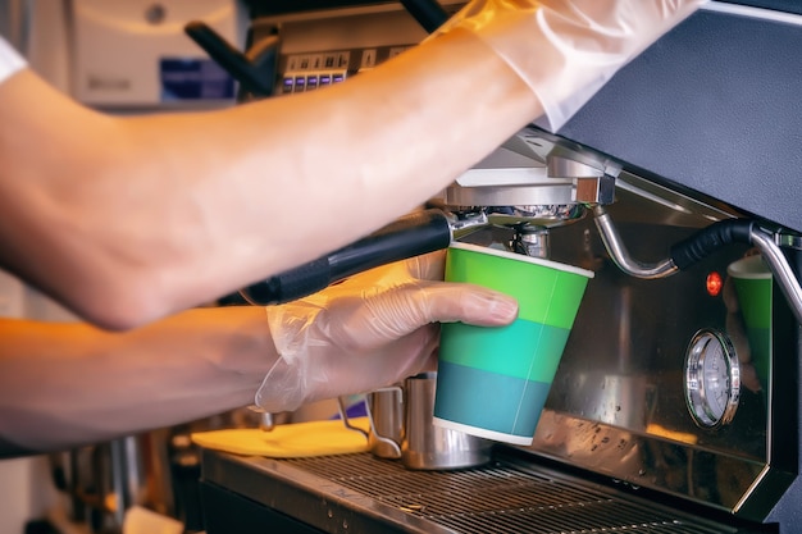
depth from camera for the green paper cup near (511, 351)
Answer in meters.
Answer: 0.984 m.
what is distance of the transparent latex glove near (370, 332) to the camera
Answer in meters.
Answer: 1.085 m.
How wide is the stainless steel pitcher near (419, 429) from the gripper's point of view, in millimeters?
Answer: 91 mm.
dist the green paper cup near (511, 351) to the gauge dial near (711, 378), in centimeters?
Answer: 12.6 cm.
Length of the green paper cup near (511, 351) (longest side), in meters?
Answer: 0.105 m.
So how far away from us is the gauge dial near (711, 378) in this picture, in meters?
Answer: 1.020 m.
